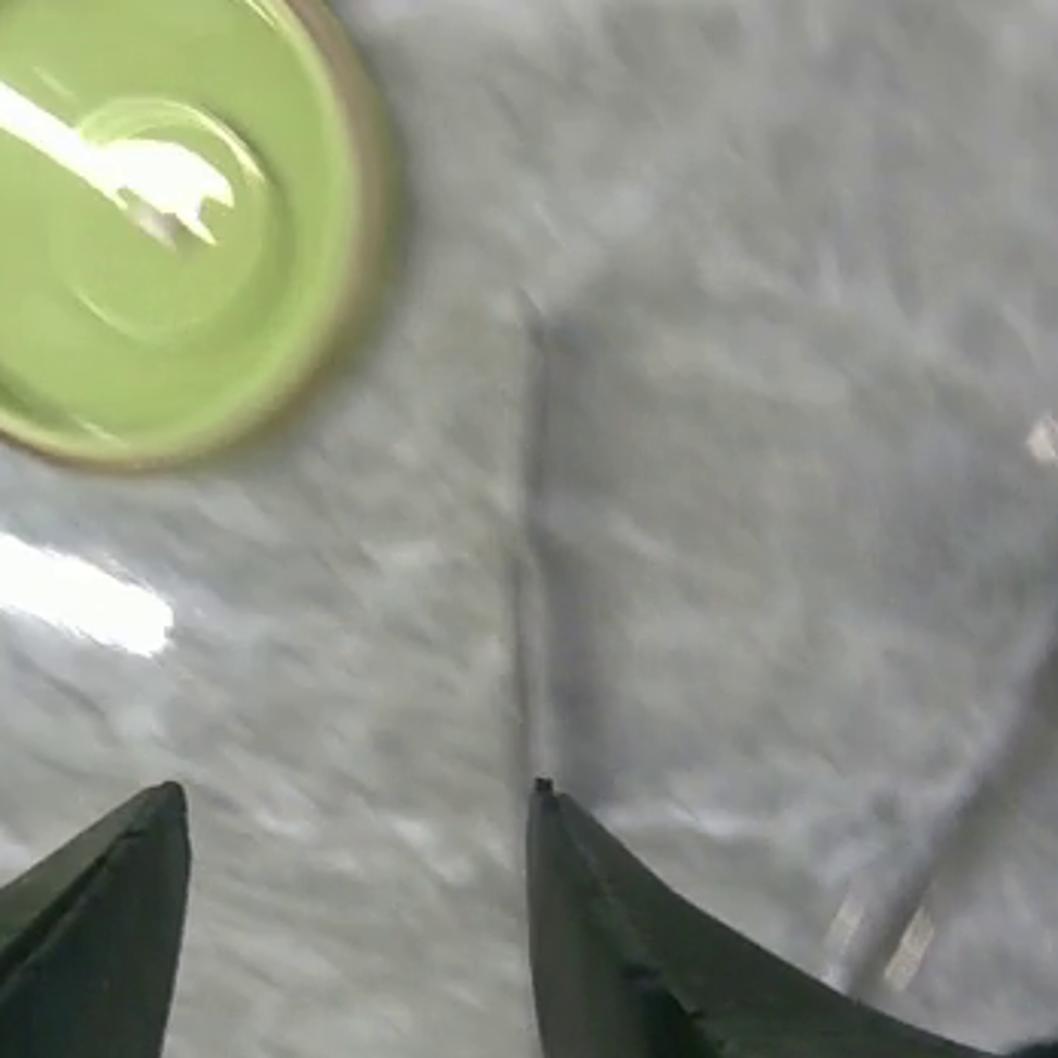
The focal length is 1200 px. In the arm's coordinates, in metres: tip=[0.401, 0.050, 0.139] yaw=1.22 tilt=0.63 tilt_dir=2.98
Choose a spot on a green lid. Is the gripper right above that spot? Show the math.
Green lid: at (117, 171)
Going straight down, the gripper lands at: (451, 606)
Offset right in the image: about -0.068 m
Offset up in the image: about 0.091 m
Image right, in the arm's axes = (cos(yaw), sin(yaw)) = (cos(1.22), sin(1.22)) = (0.344, 0.939)
Image up, in the arm's axes = (-sin(yaw), cos(yaw)) = (-0.939, 0.344)
Move = offset right * image right + offset up * image up = -0.068 * (0.344, 0.939) + 0.091 * (-0.939, 0.344) = (-0.109, -0.033) m
Target = tip + move = (0.401, 0.050) + (-0.109, -0.033) = (0.292, 0.017) m
Distance to move = sqrt((-0.109)^2 + (-0.033)^2) = 0.114 m
Lined up (within 0.02 m)? 0.114 >= 0.02, so no
